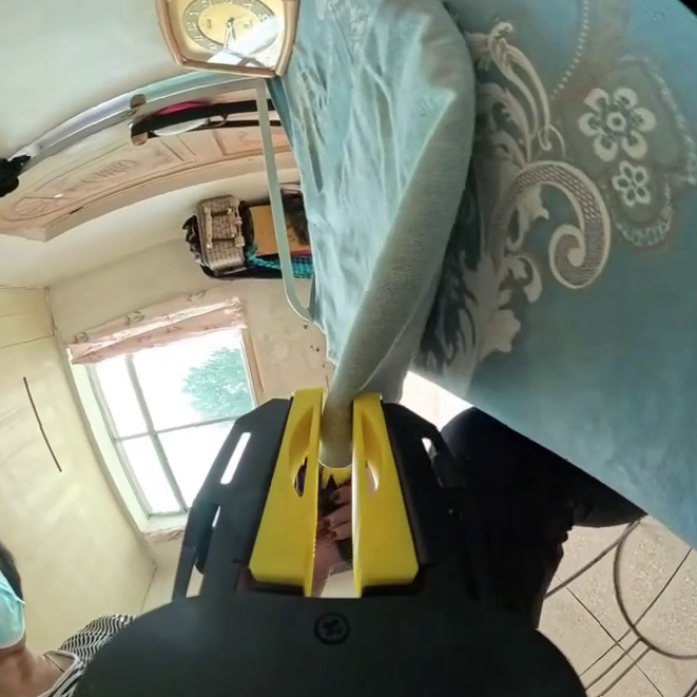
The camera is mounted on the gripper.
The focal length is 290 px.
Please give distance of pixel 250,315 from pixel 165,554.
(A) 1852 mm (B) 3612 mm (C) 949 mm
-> B
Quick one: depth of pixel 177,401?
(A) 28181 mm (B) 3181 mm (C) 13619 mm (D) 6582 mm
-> B
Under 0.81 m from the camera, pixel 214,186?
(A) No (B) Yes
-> A
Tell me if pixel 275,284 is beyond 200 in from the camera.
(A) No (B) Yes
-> A
